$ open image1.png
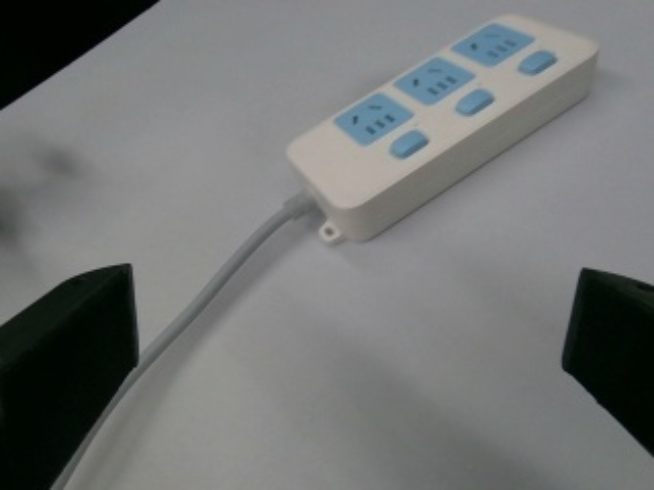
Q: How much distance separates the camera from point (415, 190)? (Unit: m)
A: I'd estimate 0.226 m.
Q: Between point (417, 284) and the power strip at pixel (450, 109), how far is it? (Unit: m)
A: About 0.096 m, straight-line.
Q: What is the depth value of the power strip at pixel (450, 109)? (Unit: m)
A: 0.235 m.
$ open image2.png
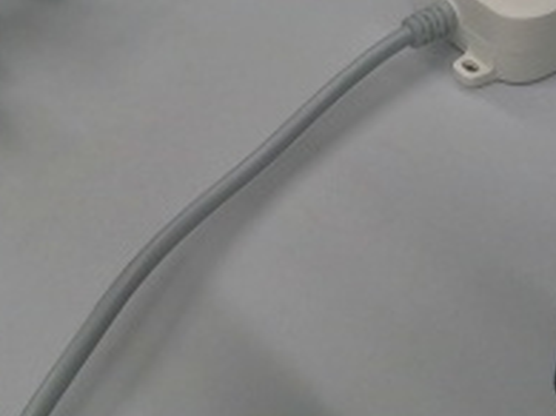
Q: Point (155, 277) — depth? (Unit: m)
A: Maybe 0.211 m.
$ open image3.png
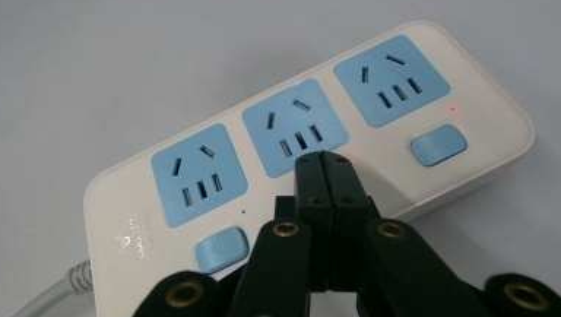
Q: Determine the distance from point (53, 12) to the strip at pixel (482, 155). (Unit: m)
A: About 0.301 m apart.
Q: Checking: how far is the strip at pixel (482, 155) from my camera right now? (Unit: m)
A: Approximately 0.107 m.
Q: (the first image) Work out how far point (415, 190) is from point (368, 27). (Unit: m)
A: Estimated: 0.202 m.
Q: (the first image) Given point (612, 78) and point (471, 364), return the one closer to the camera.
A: Looks like point (471, 364).
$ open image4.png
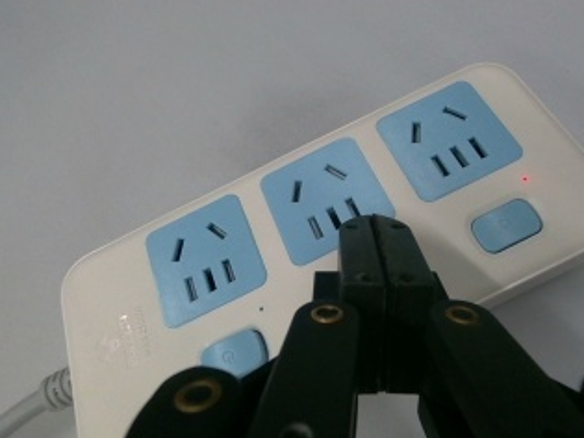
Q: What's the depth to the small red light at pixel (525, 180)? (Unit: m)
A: 0.111 m.
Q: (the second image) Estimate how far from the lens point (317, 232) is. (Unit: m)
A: 0.208 m from the camera.
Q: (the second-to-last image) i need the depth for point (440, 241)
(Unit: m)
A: Roughly 0.123 m from the viewpoint.
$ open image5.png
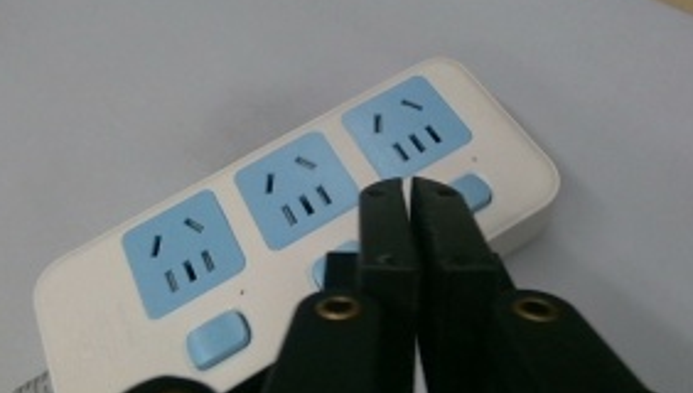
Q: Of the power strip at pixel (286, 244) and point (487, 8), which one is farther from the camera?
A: My answer is point (487, 8).
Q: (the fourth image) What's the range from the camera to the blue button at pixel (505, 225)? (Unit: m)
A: Roughly 0.108 m from the viewpoint.
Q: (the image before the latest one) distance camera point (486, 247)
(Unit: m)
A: 0.107 m.
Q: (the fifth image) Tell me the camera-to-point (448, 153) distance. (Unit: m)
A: 0.176 m, roughly.
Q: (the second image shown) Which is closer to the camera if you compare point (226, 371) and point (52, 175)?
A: point (226, 371)
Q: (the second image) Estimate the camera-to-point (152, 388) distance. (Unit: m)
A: Approximately 0.186 m.
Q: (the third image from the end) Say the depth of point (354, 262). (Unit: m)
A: I'd estimate 0.076 m.
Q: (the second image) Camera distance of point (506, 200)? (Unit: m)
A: Depth: 0.199 m.
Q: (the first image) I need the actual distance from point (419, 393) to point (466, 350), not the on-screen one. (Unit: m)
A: My estimate is 0.027 m.
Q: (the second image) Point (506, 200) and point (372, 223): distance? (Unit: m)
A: ~0.040 m
